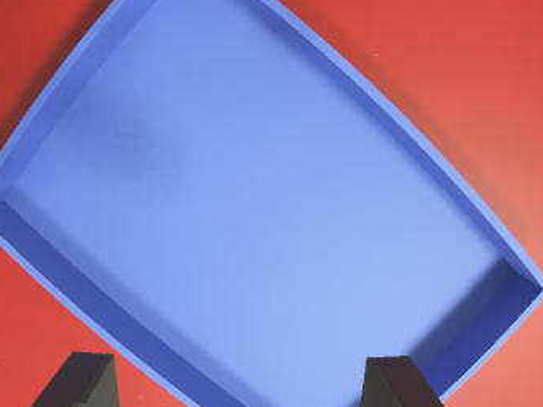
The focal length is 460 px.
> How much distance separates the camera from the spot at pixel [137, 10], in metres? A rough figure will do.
~0.21 m
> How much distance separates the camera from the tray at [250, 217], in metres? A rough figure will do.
~0.24 m
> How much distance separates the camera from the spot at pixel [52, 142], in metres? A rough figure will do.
~0.23 m
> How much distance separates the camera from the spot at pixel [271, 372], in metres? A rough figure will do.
~0.25 m
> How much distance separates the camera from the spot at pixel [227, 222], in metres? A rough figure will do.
~0.24 m
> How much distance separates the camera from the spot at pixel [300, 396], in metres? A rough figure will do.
~0.25 m
